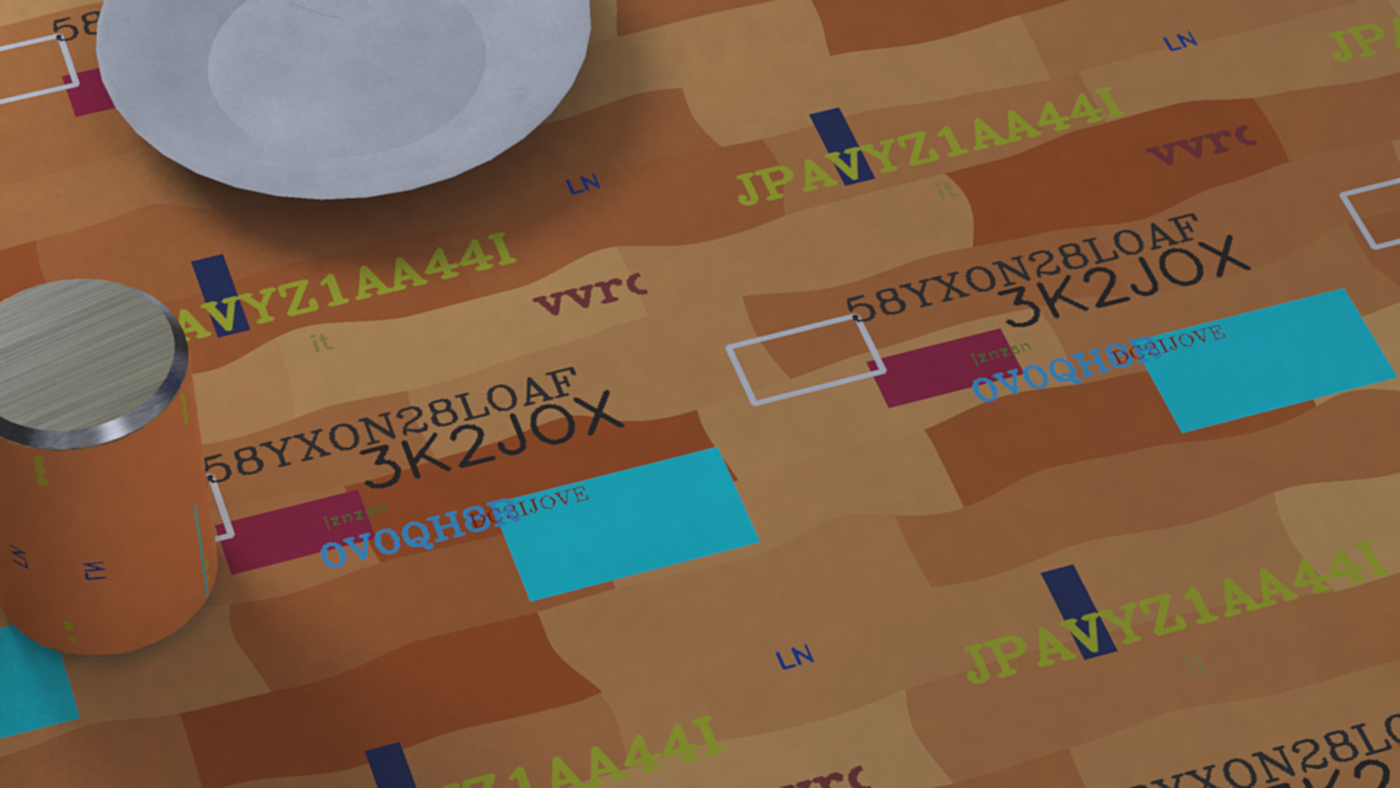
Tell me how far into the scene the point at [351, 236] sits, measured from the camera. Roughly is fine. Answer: approximately 158cm
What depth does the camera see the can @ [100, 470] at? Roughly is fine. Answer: approximately 138cm
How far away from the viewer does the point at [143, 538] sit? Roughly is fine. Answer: approximately 141cm
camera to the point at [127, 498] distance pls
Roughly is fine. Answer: approximately 140cm
